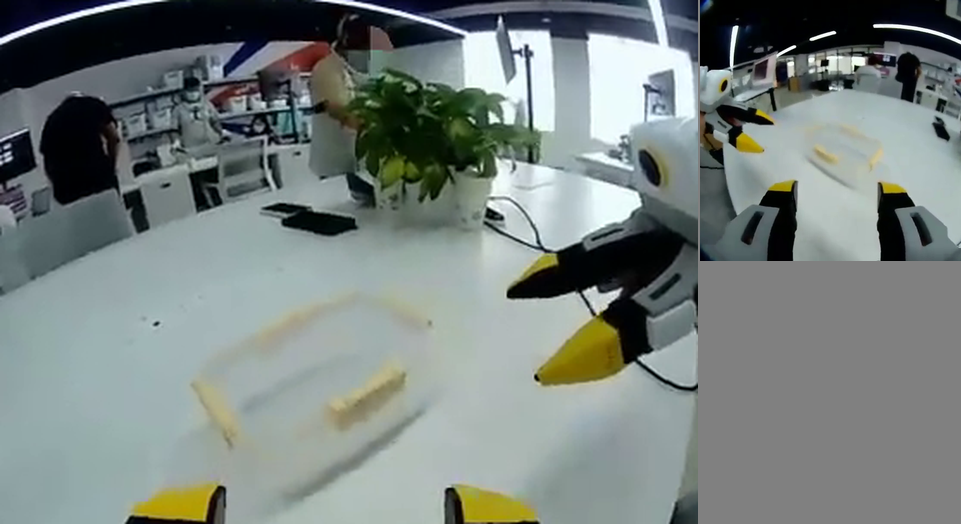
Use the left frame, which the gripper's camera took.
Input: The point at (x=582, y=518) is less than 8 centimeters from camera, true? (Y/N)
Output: N
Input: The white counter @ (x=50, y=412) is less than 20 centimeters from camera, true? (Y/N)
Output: N
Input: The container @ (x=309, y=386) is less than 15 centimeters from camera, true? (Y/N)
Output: N
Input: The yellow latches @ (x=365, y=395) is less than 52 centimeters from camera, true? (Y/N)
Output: Y
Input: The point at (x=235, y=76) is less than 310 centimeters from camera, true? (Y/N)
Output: N
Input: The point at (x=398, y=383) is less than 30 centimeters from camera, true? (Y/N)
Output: Y
